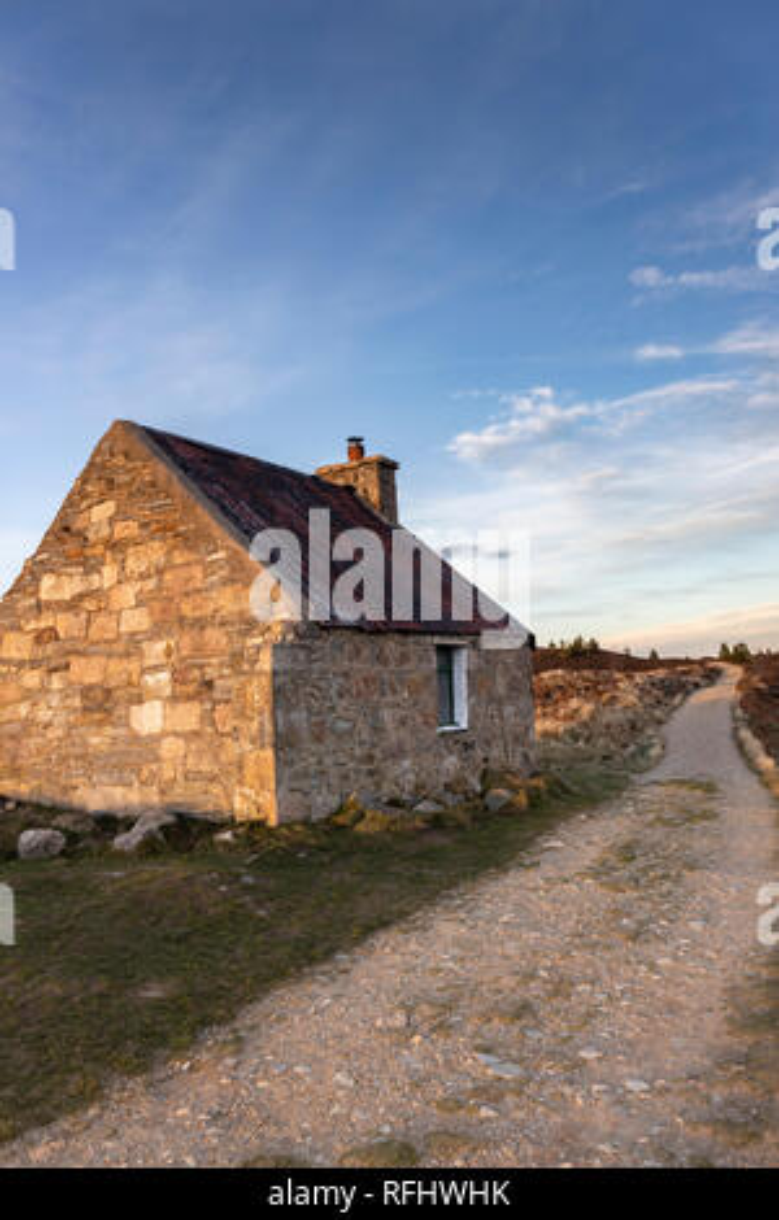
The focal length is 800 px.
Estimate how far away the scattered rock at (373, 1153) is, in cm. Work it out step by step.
Opposite edges: (340, 1157), (418, 1155)
Real size ≈ 36.2 cm
Size in pixels = √((418 − 340)² + (1157 − 1155)²) = 78 px
Depth = focal length × real size ÷ size in pixels = 800 × 36.2 ÷ 78 = 371.3 cm
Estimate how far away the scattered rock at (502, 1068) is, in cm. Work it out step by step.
Opposite edges: (477, 1058), (522, 1074)
Real size ≈ 27.4 cm
Size in pixels = √((522 − 477)² + (1074 − 1058)²) = 48 px
Depth = focal length × real size ÷ size in pixels = 800 × 27.4 ÷ 48 = 456.7 cm
